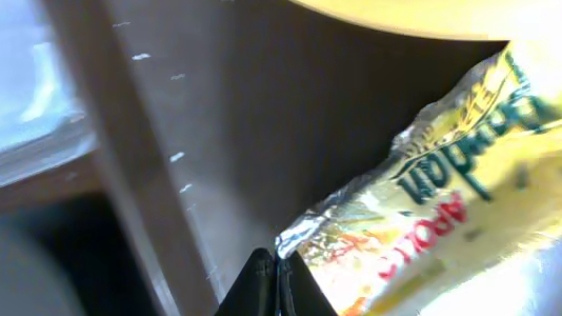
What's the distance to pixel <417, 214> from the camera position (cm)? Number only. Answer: 8.7
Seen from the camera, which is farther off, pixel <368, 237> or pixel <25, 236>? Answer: pixel <25, 236>
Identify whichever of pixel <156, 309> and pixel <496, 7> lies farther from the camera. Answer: pixel <156, 309>
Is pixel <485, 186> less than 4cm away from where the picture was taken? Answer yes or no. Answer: no
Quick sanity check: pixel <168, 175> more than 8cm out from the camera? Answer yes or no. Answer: yes
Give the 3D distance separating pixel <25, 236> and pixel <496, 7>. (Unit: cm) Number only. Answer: 19.3
